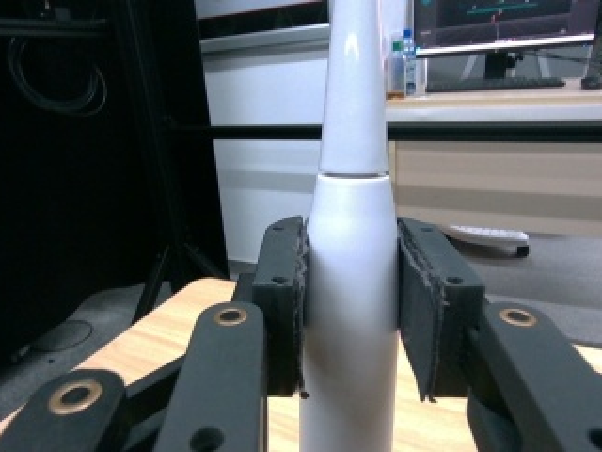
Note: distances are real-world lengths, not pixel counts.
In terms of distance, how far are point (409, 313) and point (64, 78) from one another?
1348 millimetres

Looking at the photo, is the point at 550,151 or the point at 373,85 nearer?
the point at 373,85

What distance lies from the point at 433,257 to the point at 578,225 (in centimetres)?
138.8

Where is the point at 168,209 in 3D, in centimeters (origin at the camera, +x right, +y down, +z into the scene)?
(-43.7, -5.3, 136.7)

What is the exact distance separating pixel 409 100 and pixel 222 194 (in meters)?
0.797

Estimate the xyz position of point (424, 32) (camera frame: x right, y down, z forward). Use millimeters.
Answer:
(523, -818, 1710)

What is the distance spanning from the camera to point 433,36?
1.701m

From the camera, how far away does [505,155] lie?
47.78 inches

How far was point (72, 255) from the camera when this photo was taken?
1290 mm

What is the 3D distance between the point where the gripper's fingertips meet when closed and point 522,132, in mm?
951

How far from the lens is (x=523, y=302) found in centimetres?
144.8

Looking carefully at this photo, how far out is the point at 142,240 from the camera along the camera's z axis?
1.502 m

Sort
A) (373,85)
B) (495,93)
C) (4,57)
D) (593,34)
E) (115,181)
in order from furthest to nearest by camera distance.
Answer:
1. (593,34)
2. (115,181)
3. (495,93)
4. (4,57)
5. (373,85)

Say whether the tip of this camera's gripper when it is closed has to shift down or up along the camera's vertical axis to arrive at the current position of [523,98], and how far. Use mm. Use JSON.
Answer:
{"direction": "up", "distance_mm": 354}

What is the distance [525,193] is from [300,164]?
74.2cm

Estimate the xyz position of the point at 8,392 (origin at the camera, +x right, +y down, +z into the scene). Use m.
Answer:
(-0.840, 0.479, 1.193)

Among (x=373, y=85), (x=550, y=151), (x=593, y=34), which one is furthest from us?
(x=593, y=34)

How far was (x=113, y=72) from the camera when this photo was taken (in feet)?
4.183

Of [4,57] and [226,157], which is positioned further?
[226,157]

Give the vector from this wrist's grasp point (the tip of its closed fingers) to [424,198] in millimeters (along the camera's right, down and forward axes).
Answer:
(408, -99, 1268)

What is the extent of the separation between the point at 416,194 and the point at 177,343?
43.24 inches

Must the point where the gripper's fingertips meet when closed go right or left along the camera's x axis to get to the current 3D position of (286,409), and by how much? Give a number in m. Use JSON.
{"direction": "left", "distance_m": 0.024}

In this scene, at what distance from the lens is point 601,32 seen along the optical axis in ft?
4.967

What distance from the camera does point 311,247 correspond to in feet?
0.314

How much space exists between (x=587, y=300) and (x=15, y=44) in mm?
1930

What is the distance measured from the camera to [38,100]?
1113mm

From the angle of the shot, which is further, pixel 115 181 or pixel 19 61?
pixel 115 181
